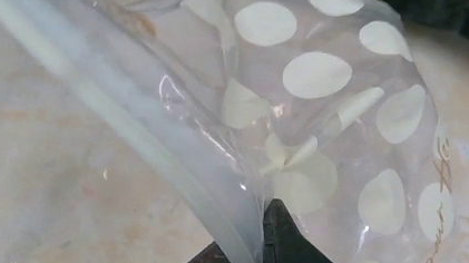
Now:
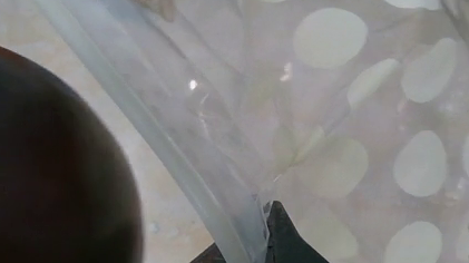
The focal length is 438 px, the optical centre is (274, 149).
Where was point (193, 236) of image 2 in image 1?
[42, 261]
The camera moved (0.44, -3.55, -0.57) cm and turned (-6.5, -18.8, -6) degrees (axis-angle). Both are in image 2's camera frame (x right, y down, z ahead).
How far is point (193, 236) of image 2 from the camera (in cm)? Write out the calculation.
In image 1: (42, 261)
Lens distortion: small
Corrected for the turn = (42, 261) rotated by (6.5, 18.8, 6) degrees = (200, 185)
Disparity in y = 185 − 236 = -51 px
Pixels from centre = 185 − 149 = 36 px
Depth = (focal length × move down − pixels from centre × move ahead) ÷ disparity = (438 × (-3.55) − 36 × (-0.57)) ÷ (-51) = (-1554.9 − (-20.52)) ÷ (-51) = -1534.38 ÷ (-51) = 30.1 cm
